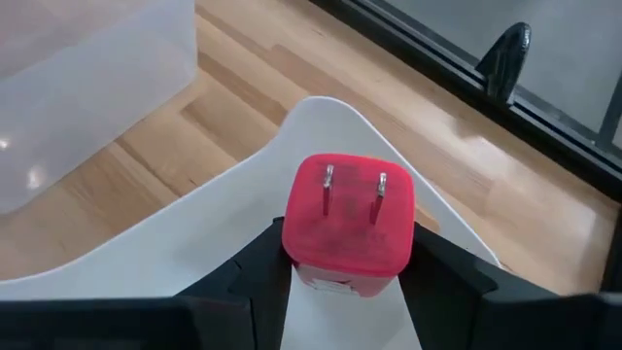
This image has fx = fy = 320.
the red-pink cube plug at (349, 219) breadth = 3.1cm
